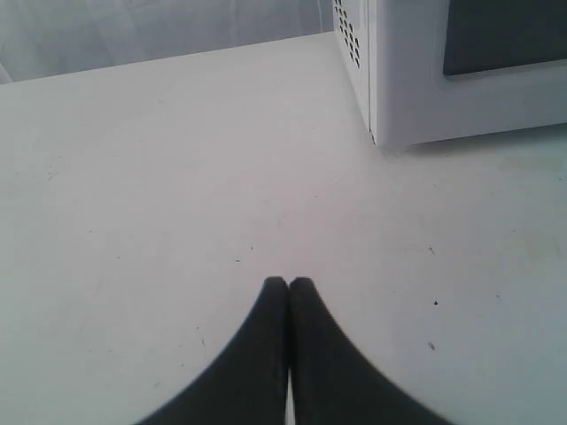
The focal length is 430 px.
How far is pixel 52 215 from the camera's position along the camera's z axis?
1.458 feet

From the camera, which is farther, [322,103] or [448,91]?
[322,103]

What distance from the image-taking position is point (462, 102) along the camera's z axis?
0.401 m

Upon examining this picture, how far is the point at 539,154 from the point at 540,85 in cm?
6.4

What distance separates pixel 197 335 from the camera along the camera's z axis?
0.300m

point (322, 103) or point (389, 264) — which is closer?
point (389, 264)

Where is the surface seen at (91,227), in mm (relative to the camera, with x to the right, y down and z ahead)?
(-182, 33, 420)

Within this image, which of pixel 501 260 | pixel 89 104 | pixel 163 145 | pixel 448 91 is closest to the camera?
pixel 501 260

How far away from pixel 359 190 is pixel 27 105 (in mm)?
546

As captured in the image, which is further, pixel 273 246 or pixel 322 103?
pixel 322 103

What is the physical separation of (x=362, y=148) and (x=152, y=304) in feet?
0.853

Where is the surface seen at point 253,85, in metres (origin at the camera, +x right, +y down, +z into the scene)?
(-0.039, -0.150, 0.611)

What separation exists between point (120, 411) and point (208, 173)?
249 millimetres

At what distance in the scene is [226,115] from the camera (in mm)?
557

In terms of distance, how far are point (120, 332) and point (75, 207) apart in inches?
7.46

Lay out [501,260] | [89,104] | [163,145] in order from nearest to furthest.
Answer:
[501,260] → [163,145] → [89,104]

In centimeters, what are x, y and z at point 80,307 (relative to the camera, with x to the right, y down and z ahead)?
(-15.4, 8.8, 33.7)

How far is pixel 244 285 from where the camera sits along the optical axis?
332 millimetres

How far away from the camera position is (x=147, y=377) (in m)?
0.276

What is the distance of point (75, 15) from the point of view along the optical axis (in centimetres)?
79.7

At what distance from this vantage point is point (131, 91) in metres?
0.656

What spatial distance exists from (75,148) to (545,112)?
20.62 inches

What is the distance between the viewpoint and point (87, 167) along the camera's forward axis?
0.510 metres
